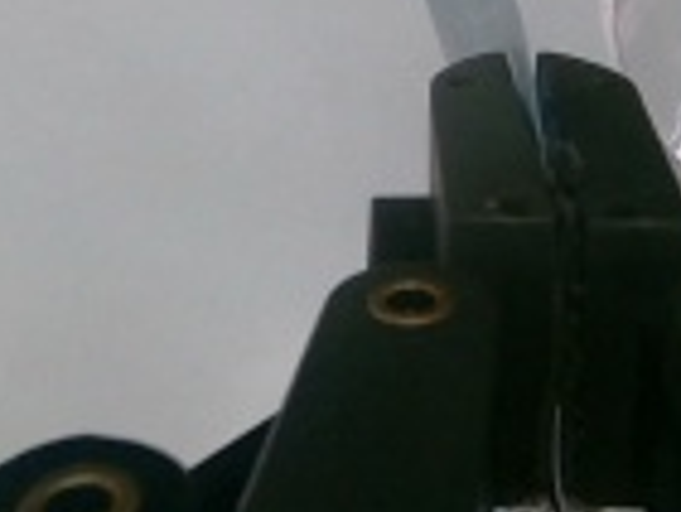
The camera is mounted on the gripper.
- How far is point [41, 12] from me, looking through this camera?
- It's 27.5 centimeters away.
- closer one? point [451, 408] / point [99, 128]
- Pretty sure it's point [451, 408].
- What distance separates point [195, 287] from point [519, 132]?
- Around 16.4 centimeters.
